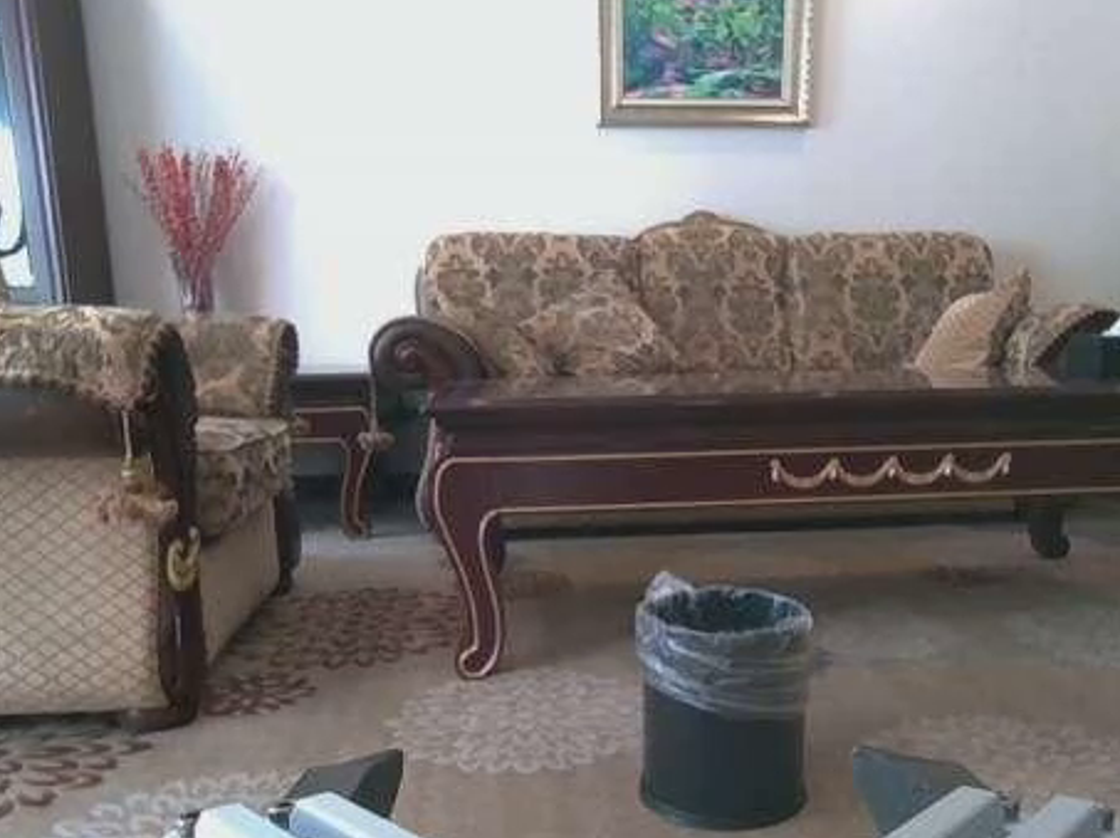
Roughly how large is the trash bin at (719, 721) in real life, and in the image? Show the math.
True span ≈ 33.9 cm
Endpoints: (715, 826), (725, 586)
Apparent span = sqrt((725 - 715)^2 + (826 - 586)^2) = 240 px
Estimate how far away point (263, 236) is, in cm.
355.9
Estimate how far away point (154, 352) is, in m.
1.37
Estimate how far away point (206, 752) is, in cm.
149.8
